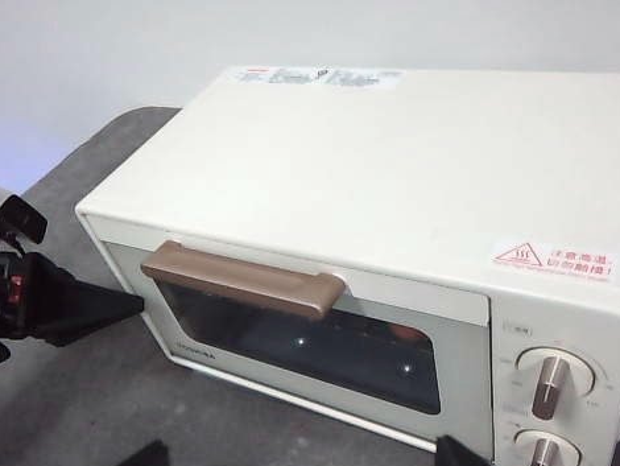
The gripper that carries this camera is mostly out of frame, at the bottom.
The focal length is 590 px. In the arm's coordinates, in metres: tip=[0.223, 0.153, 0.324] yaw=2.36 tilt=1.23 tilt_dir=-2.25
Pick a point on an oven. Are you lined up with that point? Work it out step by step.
Oven: pixel (396, 159)
Spot straight below the gripper: below the image
Error right in the image ≈ 0.036 m
Error up in the image ≈ 0.268 m
Image right, in the arm's axes = (cos(yaw), sin(yaw)) = (cos(2.36), sin(2.36)) = (-0.710, 0.704)
Image up, in the arm's axes = (-sin(yaw), cos(yaw)) = (-0.704, -0.710)
Move = error right × image right + error up × image up = 0.036 × (-0.710, 0.704) + 0.268 × (-0.704, -0.710) = (-0.214, -0.165) m
Goal = tip + move = (0.223, 0.153) + (-0.214, -0.165) = (0.009, -0.012) m
Length of the move = √((-0.214)² + (-0.165)²) = 0.270 m
Lined up (within 0.02 m)? 0.270 ≥ 0.02, so no
